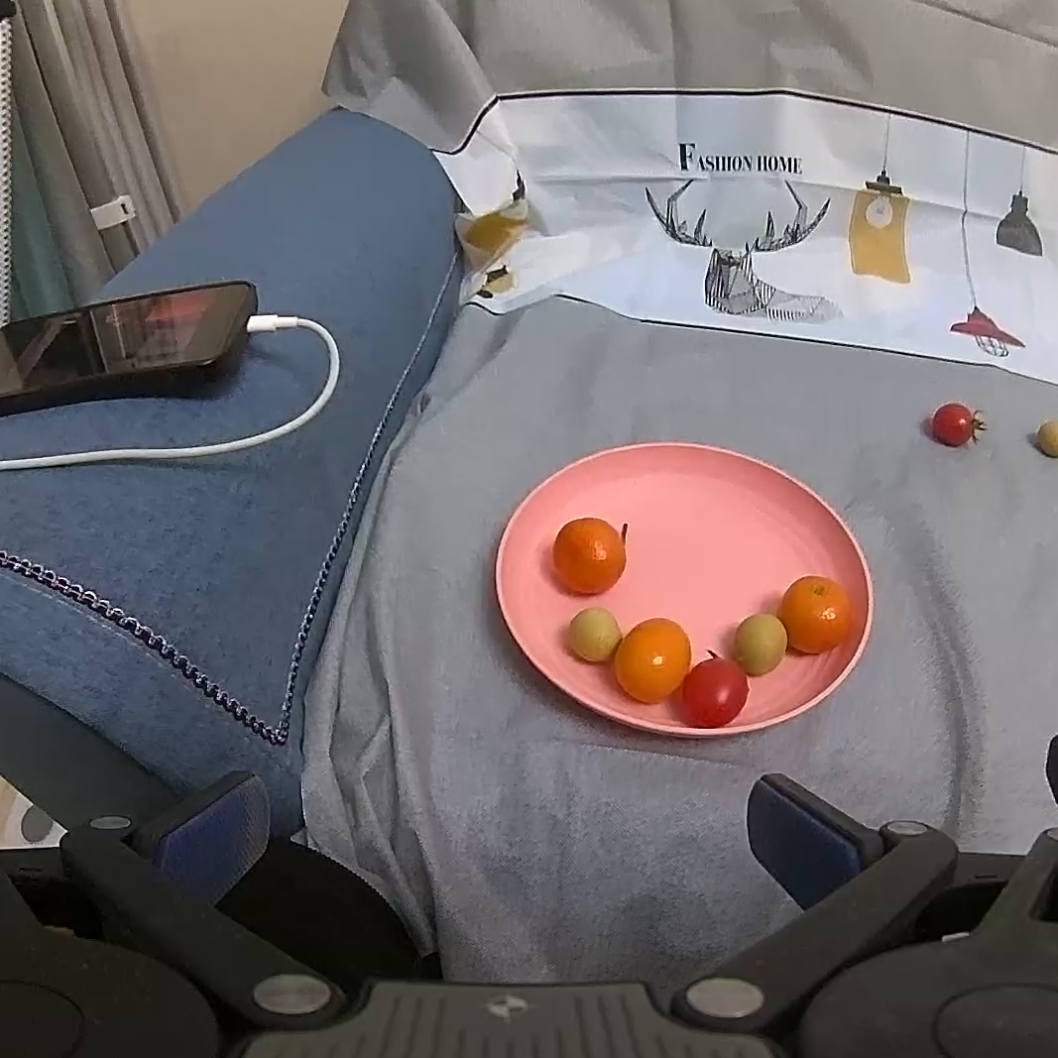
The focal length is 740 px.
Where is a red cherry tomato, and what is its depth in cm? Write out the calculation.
Location: (717, 688)
Opposite edges: (714, 656), (714, 727)
Span in the image = 727 − 656 = 71 px
Actual span ≈ 3.3 cm
Depth = focal length × actual span ÷ span in the image = 740 × 3.3 ÷ 71 = 34.4 cm
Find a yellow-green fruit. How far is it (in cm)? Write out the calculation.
Location: (761, 634)
Opposite edges: (761, 614), (761, 675)
Span in the image = 675 − 614 = 61 px
Actual span ≈ 3.0 cm
Depth = focal length × actual span ÷ span in the image = 740 × 3.0 ÷ 61 = 36.4 cm
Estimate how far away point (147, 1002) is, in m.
0.054
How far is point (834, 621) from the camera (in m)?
0.342
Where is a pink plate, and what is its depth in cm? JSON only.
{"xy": [722, 531], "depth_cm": 41.6}
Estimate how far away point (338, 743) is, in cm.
33.0
